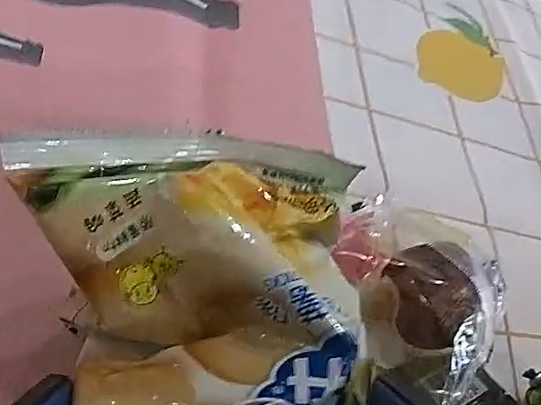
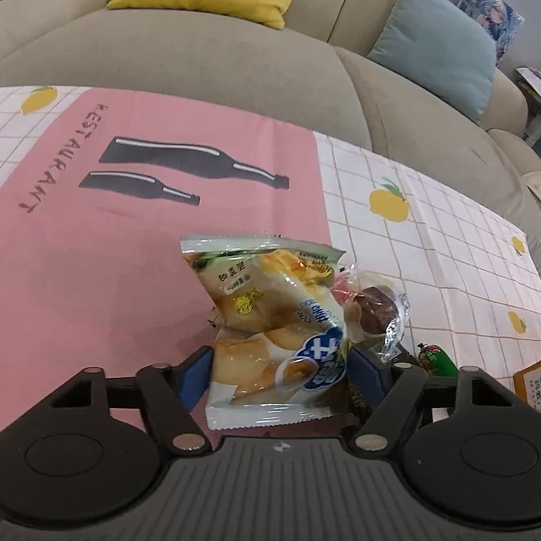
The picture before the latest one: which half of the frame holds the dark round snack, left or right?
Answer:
Right.
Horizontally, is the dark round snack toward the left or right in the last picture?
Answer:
Right.
